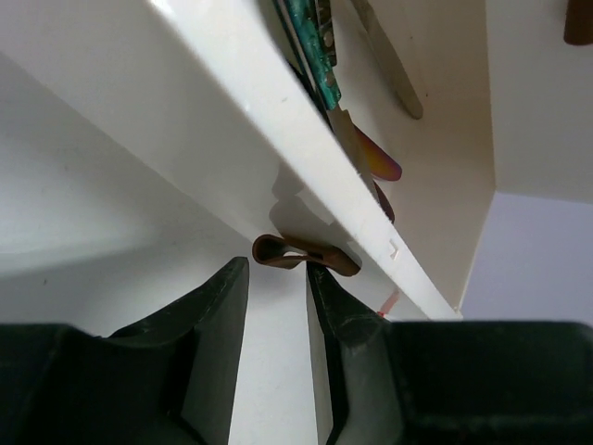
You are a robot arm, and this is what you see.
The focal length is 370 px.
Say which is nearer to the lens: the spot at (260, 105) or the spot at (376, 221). the spot at (260, 105)
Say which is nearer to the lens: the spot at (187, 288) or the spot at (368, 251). the spot at (368, 251)
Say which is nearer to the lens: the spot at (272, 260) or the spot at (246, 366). the spot at (272, 260)
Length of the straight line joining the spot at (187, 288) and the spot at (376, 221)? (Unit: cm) about 15.5 centimeters
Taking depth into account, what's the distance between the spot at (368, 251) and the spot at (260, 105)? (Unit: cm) about 6.3 centimeters
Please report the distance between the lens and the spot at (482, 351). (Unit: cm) about 3.3 centimeters
